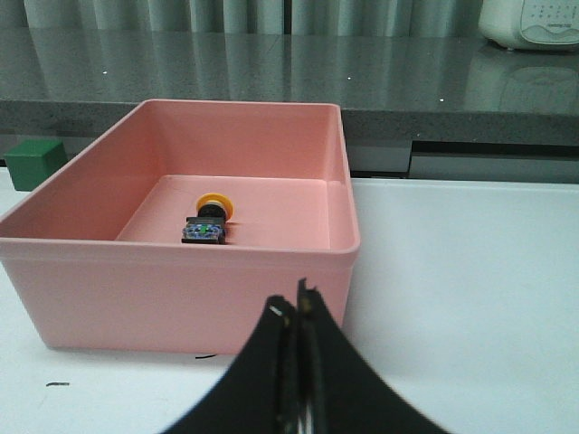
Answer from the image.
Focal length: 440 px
camera range to the surface at (575, 21) (millimetres): 836
the surface at (481, 199) observed depth (millimetres): 549
the surface at (281, 347) or the surface at (76, 130) in front: surface at (281, 347)
less depth (the surface at (522, 407) vs the surface at (221, 92)): surface at (522, 407)
